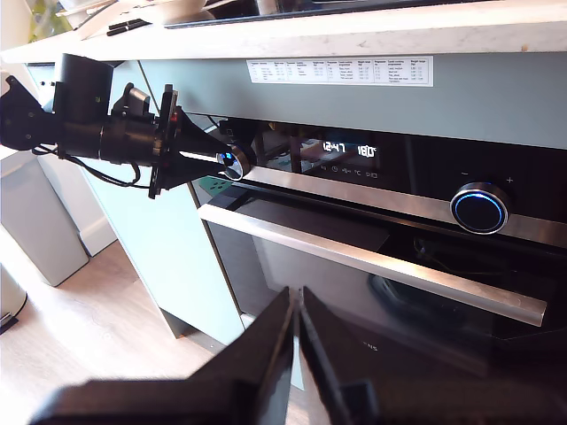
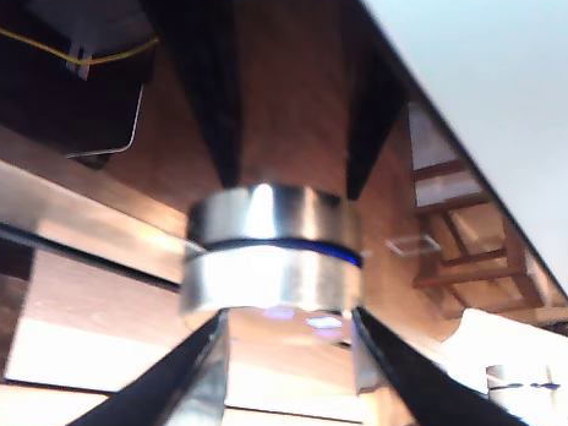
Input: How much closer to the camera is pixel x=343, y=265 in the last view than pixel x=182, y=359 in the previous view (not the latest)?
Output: 121.0 centimeters
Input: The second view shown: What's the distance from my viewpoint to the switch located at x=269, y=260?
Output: 11.3 centimeters
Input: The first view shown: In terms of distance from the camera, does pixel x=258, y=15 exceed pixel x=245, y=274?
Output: no
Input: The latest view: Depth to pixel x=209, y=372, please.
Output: 10.8 centimeters
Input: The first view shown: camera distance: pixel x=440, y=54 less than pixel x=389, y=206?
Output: yes
